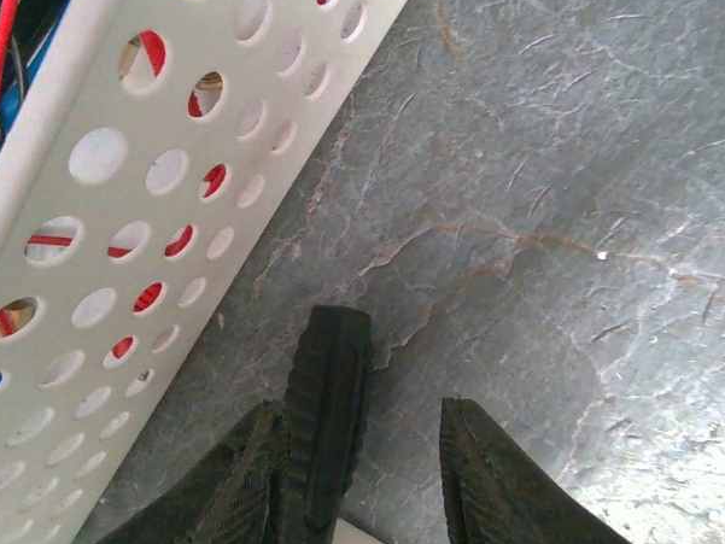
Distance of the spot at (237, 91) from the lens? A rough figure will do.
Answer:
about 9 centimetres
Depth to the spot at (92, 268), please. A rough figure will do.
Answer:
about 9 centimetres
Tell me if the spot at (463, 521) is beyond 5 centimetres from the camera.
Answer:
yep
What is the depth value of the spot at (392, 461)? A rough figure will do.
Answer:
about 13 centimetres
When you look at this photo, can you tell me which of the two, the spot at (554, 130) or the spot at (76, 64), is positioned farther away from the camera that took it?
Answer:
the spot at (554, 130)
Quick one: depth of the spot at (642, 364)? A rough figure will do.
Answer:
about 11 centimetres
Could you tell me how far apart the spot at (554, 130) and the spot at (76, 64) really are? A rough figure will do.
Answer:
about 10 centimetres
Determine the distance from the spot at (92, 268) to the spot at (237, 91). A rough figure will do.
Answer:
about 4 centimetres
